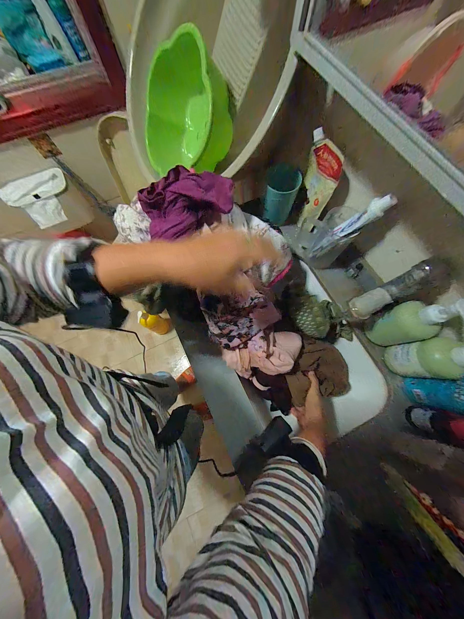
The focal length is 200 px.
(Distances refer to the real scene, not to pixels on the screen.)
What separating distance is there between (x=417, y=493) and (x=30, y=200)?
1.58 meters

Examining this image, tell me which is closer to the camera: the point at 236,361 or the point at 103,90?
the point at 236,361

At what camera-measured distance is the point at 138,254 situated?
232mm

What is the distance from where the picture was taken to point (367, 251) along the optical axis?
44.4 centimetres

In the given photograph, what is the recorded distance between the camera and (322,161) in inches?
16.22

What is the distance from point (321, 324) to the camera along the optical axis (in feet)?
1.36

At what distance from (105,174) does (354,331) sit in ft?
4.30

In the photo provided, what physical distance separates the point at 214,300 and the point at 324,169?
0.36 metres

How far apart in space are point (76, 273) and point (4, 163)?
1.18m

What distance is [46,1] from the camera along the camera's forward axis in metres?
0.75

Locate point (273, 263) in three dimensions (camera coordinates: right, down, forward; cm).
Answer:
(8.7, -9.7, 41.5)

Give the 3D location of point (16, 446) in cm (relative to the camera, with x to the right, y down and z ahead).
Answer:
(-14.0, 8.9, 12.9)

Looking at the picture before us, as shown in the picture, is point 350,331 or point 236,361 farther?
point 350,331

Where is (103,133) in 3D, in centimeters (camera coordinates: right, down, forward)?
(-52.6, -72.1, 81.0)

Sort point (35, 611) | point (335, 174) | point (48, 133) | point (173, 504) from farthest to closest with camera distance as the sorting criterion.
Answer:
point (48, 133), point (335, 174), point (173, 504), point (35, 611)

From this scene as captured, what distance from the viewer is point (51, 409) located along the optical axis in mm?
156

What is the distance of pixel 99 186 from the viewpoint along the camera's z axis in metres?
1.07

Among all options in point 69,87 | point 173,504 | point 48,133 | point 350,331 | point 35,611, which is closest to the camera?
point 35,611

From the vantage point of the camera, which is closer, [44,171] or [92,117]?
[92,117]

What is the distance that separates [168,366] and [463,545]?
1.20m

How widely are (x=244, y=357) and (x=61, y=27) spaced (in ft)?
4.96

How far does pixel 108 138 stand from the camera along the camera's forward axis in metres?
0.83

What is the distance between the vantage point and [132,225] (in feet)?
1.13
